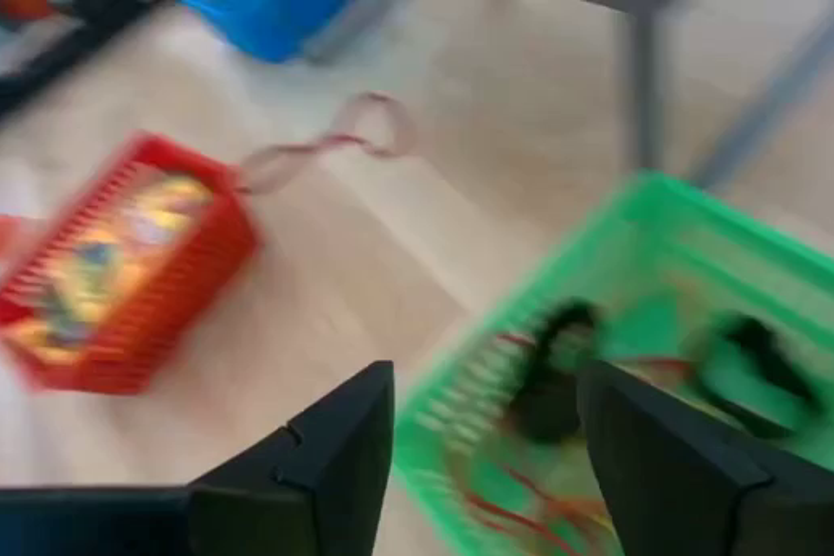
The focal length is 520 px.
Prompt: Give me the fingertip distance to the blue basket seen at column 265, row 26.
Response: 418 mm

Prompt: Give the lateral move that would center the gripper on the red basket seen at column 134, row 339.
Response: 181 mm left

Prompt: What's the range from the camera to the red basket seen at column 134, row 339?
Response: 292 mm

